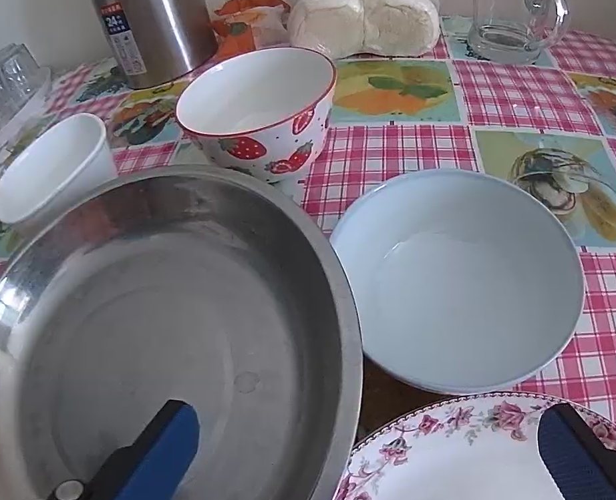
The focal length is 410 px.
How far does the steel pan at pixel [157, 346] lie from the point of view of this shot? Use m.
Answer: 0.20 meters.
From where this photo was taken, how far away is the point at [540, 59]? Use m.
Answer: 0.37 meters.
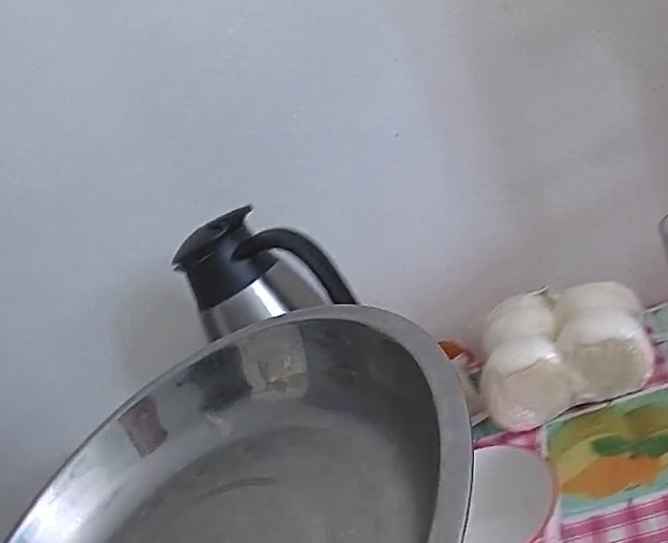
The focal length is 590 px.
How far does the point at [253, 392] lie from the point of view of this shot? Use m.
Answer: 0.24 meters.
From where this photo was taken, how far away is the point at [514, 155]? Use m.
Answer: 0.57 meters.
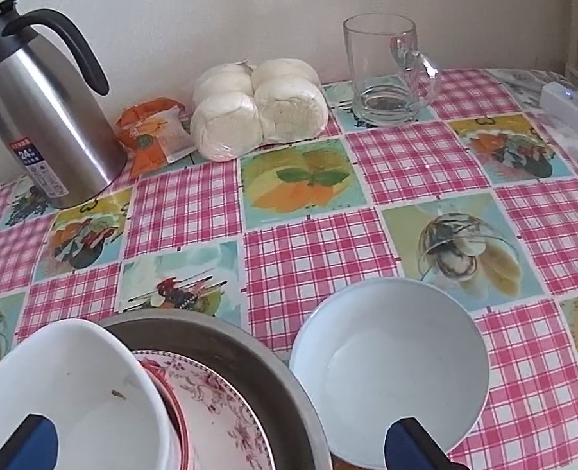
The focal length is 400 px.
How far does the table at pixel [300, 248] lie from the point of view of this shot? Use m.
Answer: 0.34 meters.
From where this photo was taken, how far away is the point at [375, 8]? Use m.
Answer: 0.49 meters.
